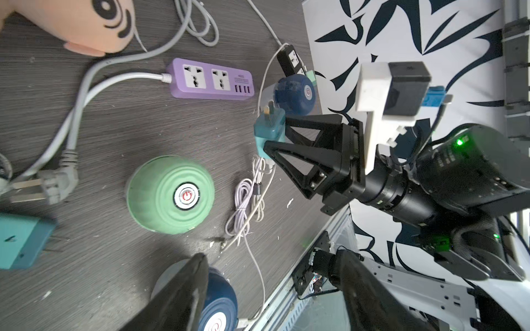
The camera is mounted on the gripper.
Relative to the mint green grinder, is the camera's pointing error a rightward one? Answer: yes
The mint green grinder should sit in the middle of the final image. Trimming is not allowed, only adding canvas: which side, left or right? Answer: left
